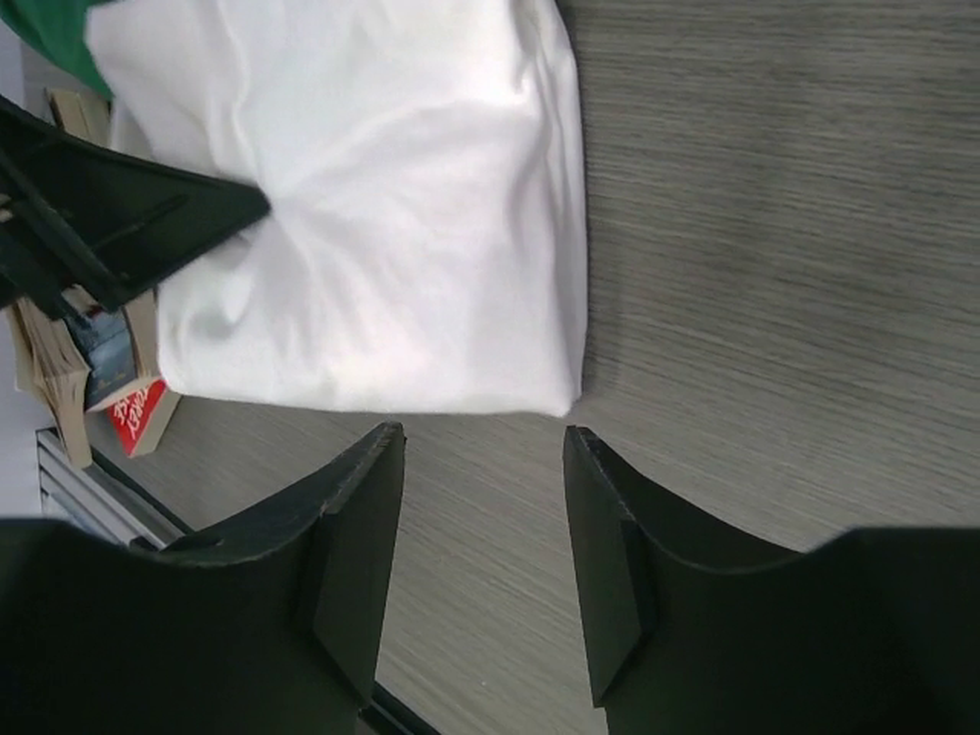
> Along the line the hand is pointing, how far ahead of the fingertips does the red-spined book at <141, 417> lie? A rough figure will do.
~7 in
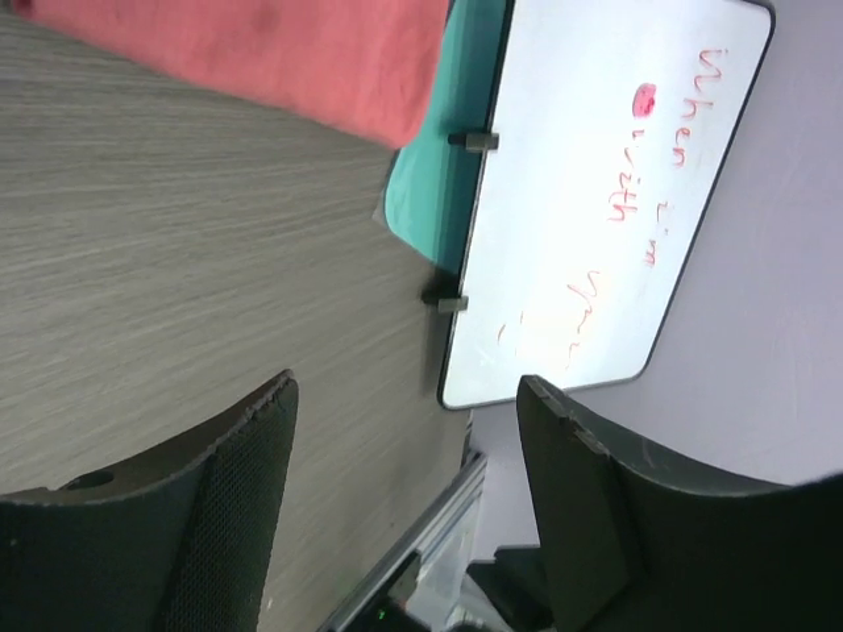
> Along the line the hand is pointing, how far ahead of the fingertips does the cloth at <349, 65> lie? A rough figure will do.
~8 in
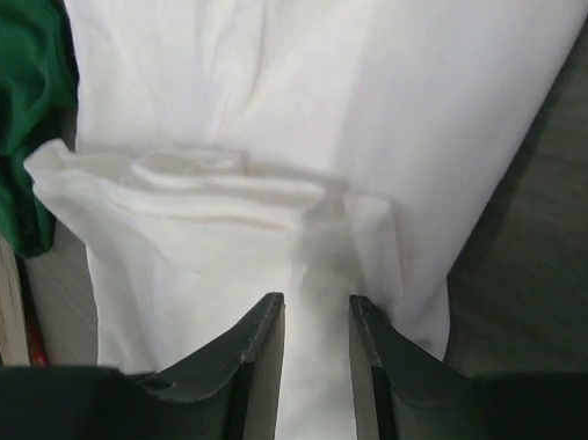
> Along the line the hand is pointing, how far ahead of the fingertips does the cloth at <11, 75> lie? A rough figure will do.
~7 in
